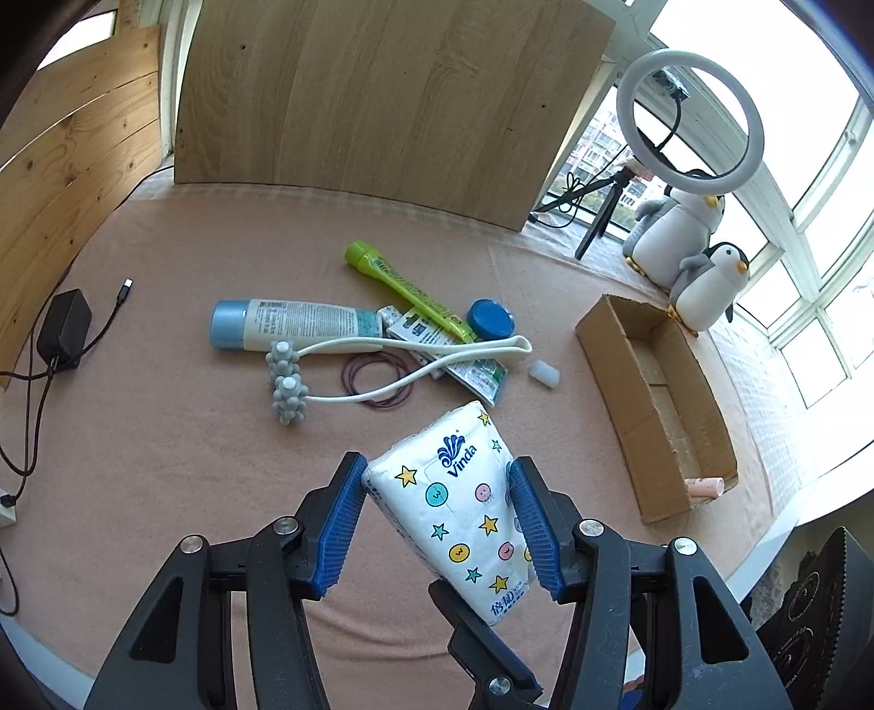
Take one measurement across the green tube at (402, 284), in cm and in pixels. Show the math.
Actual size ≈ 15.4 cm
Edges: (348, 246), (476, 337)
Size in the image = √((476 - 348)² + (337 - 246)²) = 157 px
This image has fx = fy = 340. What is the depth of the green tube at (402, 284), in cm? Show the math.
Depth = focal length · actual size / size in the image = 340 · 15.4 / 157 = 33.4 cm
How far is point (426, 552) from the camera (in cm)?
9.5
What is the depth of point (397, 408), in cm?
26.0
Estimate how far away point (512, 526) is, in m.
0.105
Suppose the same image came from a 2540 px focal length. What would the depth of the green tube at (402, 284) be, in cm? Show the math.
Depth = focal length · actual size / size in the image = 2540 · 15.4 / 157 = 249.1 cm
